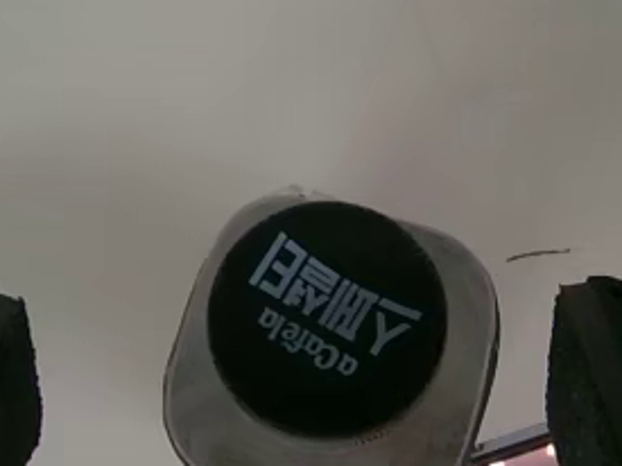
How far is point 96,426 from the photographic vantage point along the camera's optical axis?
0.302m

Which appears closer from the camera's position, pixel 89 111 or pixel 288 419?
pixel 288 419

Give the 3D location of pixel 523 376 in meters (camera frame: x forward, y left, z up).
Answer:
(0.299, -0.073, -0.049)

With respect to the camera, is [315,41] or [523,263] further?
[315,41]

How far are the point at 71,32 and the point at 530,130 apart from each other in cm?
17.7

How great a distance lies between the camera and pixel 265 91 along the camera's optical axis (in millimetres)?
330

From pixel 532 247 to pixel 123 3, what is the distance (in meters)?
0.180

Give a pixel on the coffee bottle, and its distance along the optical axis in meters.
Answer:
(333, 320), 0.141 meters

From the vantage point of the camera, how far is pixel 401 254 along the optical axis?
144 millimetres

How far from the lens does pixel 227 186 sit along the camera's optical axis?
1.054ft

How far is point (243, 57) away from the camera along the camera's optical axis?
1.096ft

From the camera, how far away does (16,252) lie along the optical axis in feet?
1.046

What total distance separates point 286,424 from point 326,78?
0.690 ft

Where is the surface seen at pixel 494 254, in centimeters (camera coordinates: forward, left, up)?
(31.1, -6.5, -0.8)

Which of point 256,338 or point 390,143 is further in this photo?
point 390,143

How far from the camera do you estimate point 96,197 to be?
0.323 m

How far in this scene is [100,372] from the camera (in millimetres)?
307

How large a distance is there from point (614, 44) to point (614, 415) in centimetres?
26.8
